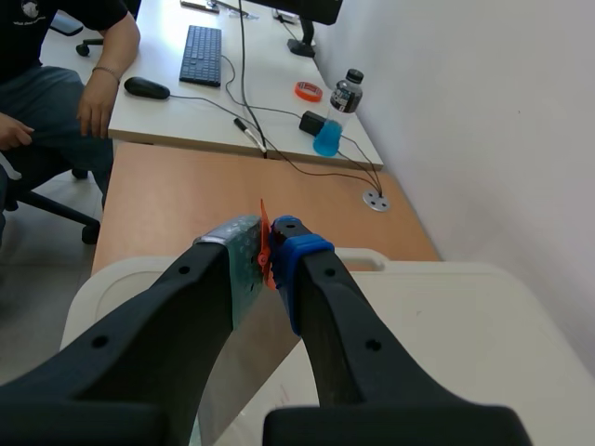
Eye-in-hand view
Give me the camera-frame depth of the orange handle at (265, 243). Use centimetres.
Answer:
12.8cm
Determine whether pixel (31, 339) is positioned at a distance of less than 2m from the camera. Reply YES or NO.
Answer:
YES
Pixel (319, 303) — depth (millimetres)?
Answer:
84mm
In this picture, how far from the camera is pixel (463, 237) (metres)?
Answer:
0.774m
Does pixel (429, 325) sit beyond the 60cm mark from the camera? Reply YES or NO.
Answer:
NO
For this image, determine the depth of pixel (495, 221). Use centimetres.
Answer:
70.1cm
